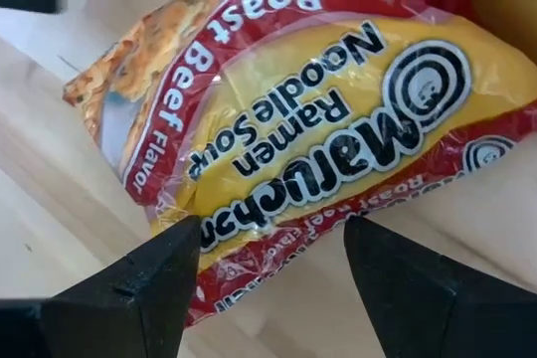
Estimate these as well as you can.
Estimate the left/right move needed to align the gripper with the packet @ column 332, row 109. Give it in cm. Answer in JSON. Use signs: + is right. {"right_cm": 1.2}
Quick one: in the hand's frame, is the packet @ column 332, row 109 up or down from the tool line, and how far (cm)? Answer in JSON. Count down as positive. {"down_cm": -4.2}
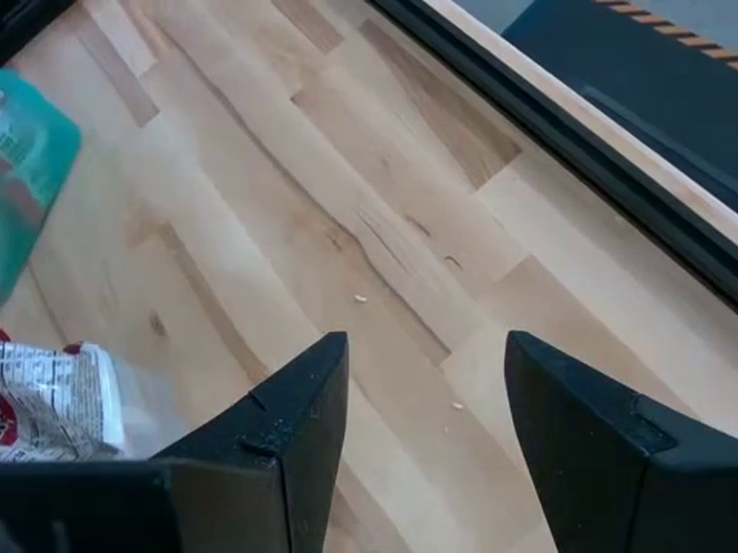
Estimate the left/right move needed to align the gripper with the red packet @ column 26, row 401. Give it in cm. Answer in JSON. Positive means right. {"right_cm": -19.7}
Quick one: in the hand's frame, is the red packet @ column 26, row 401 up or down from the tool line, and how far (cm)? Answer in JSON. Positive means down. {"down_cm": 9.3}
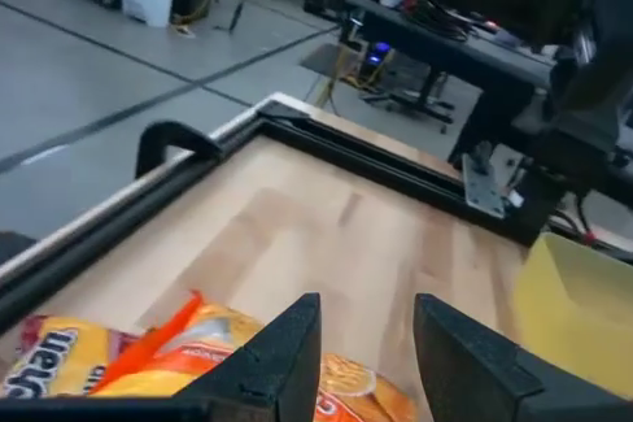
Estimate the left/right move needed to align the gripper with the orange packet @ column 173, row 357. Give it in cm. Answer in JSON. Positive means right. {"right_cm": -7.8}
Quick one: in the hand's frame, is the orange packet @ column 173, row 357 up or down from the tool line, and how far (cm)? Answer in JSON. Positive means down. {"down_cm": 5.5}
